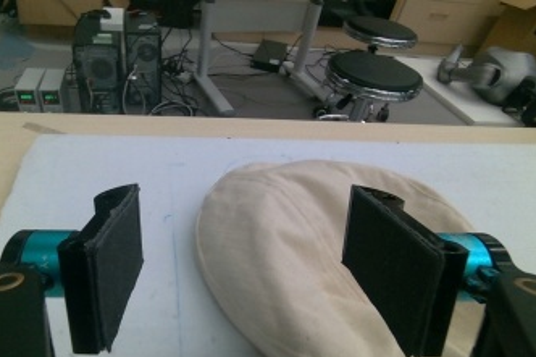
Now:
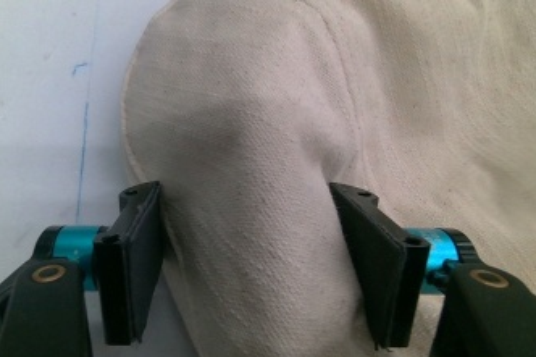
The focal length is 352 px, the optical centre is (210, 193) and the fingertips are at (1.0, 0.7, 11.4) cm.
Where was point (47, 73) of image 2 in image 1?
[151, 221]
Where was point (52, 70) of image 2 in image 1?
[153, 220]
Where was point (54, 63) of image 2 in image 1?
[154, 216]
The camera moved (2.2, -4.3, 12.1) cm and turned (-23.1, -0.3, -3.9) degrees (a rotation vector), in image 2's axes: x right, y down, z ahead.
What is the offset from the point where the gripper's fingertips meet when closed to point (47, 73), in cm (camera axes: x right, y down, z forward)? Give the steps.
Same point in image 1: (151, 221)
Lens distortion: small
Corrected for the turn = (151, 221) rotated by (23.1, 0.3, 3.9) degrees = (153, 71)
Disparity in x = 153 - 47 = 106 px
Pixels from centre = 153 - 210 = -57 px
Depth = (focal length * move right - pixels from centre * move ahead) / disparity = (352 * 2.2 - (-57) * 12.1) / 106 = (774.4 - (-689.7)) / 106 = 1464.1 / 106 = 13.8 cm
Right of the camera = (x - centre x) * depth / focal length = (47 - 210) * 13.8 / 352 = -6.4 cm
Down from the camera = (y - centre y) * depth / focal length = (73 - 193) * 13.8 / 352 = -4.7 cm
From the fingertips = (right, down, depth) - fingertips = (-6.4, -4.7, 13.8) - (1.0, 0.7, 11.4) = (-7.4, -5.4, 2.4) cm
Would closing now pinch that exact spot? no
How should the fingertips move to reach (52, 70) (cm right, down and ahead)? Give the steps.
Same point in image 1: (153, 220)
Lens distortion: small
Corrected for the turn = (153, 220) rotated by (23.1, 0.3, 3.9) degrees = (155, 70)
Disparity in x = 155 - 52 = 103 px
Pixels from centre = 155 - 210 = -55 px
Depth = (focal length * move right - pixels from centre * move ahead) / disparity = (352 * 2.2 - (-55) * 12.1) / 103 = (774.4 - (-665.5)) / 103 = 1439.9 / 103 = 14.0 cm
Right of the camera = (x - centre x) * depth / focal length = (52 - 210) * 14.0 / 352 = -6.3 cm
Down from the camera = (y - centre y) * depth / focal length = (70 - 193) * 14.0 / 352 = -4.9 cm
From the fingertips = (right, down, depth) - fingertips = (-6.3, -4.9, 14.0) - (1.0, 0.7, 11.4) = (-7.3, -5.6, 2.6) cm
Would closing now pinch that exact spot? no
